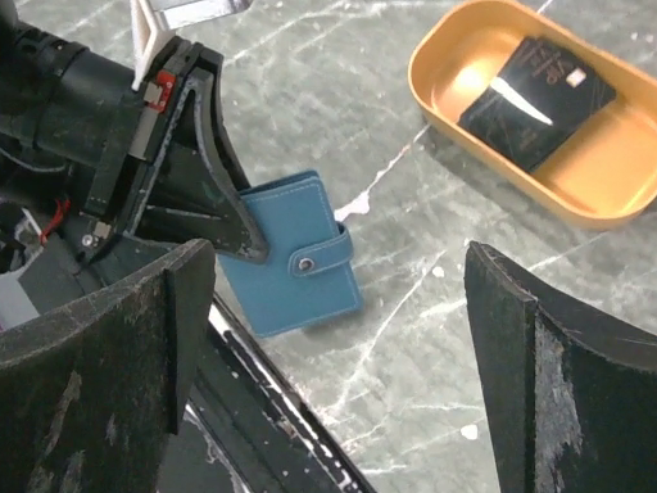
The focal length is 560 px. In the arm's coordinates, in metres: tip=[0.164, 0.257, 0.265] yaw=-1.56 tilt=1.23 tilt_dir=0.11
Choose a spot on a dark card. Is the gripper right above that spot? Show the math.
Dark card: pixel (548, 93)
Going straight down, the gripper lands at: (456, 338)
Error right in the image: about 0.078 m
Error up in the image: about 0.159 m
Image right, in the arm's axes = (cos(yaw), sin(yaw)) = (cos(-1.56), sin(-1.56)) = (0.011, -1.000)
Image up, in the arm's axes = (-sin(yaw), cos(yaw)) = (1.000, 0.011)
Move = error right * image right + error up * image up = 0.078 * (0.011, -1.000) + 0.159 * (1.000, 0.011) = (0.160, -0.076) m
New position = tip + move = (0.164, 0.257) + (0.160, -0.076) = (0.324, 0.181) m
Length of the move = sqrt(0.160^2 + (-0.076)^2) = 0.177 m
Lined up (within 0.02 m)? 0.177 >= 0.02, so no
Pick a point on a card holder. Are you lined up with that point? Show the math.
Card holder: pixel (295, 289)
Going straight down, the gripper lands at: (456, 338)
Error right in the image: about -0.095 m
Error up in the image: about 0.028 m
Image right, in the arm's axes = (cos(yaw), sin(yaw)) = (cos(-1.56), sin(-1.56)) = (0.011, -1.000)
Image up, in the arm's axes = (-sin(yaw), cos(yaw)) = (1.000, 0.011)
Move = error right * image right + error up * image up = -0.095 * (0.011, -1.000) + 0.028 * (1.000, 0.011) = (0.027, 0.095) m
New position = tip + move = (0.164, 0.257) + (0.027, 0.095) = (0.191, 0.352) m
Length of the move = sqrt(0.027^2 + 0.095^2) = 0.099 m
Lined up (within 0.02 m)? 0.099 >= 0.02, so no
